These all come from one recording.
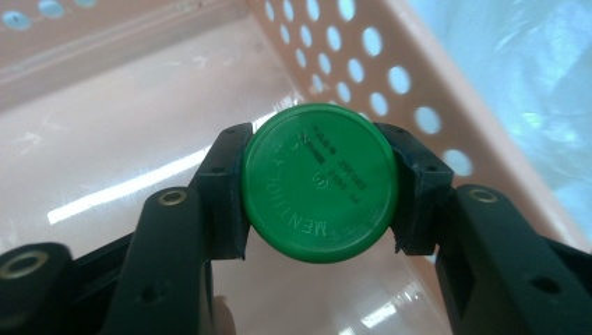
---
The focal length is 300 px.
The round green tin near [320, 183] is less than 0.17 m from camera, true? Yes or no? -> yes
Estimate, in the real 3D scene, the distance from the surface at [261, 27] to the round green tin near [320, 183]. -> approximately 0.12 m
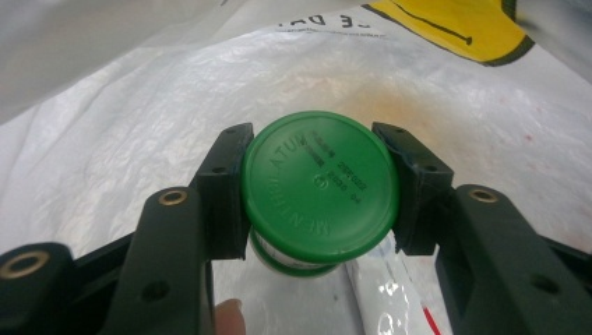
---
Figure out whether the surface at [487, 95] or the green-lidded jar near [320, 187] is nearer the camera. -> the green-lidded jar near [320, 187]
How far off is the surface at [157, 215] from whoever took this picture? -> approximately 0.07 m
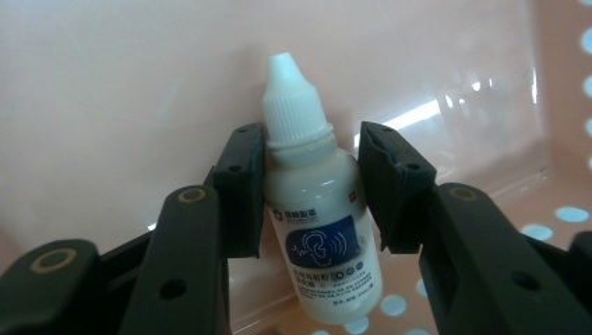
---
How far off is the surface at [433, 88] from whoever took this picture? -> approximately 0.11 m
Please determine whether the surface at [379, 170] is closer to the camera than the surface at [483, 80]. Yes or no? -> yes
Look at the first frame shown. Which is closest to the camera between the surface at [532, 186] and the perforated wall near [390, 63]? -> the surface at [532, 186]
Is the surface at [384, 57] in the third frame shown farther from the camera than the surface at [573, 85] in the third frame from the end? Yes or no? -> no
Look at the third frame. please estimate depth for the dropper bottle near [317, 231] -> approximately 0.09 m
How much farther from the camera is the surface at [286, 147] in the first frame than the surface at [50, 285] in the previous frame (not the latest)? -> 0.03 m
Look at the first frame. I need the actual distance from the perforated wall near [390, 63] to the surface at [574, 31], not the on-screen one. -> approximately 0.18 m
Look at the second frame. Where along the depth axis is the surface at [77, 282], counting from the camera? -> approximately 0.06 m
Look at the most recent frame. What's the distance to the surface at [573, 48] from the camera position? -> approximately 0.10 m
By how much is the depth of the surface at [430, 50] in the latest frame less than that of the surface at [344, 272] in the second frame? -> 0.04 m
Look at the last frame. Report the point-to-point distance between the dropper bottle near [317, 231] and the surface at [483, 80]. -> approximately 0.08 m
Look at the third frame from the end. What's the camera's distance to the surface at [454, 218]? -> approximately 0.07 m
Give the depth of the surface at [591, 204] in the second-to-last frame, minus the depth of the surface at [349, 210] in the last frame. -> 0.09 m
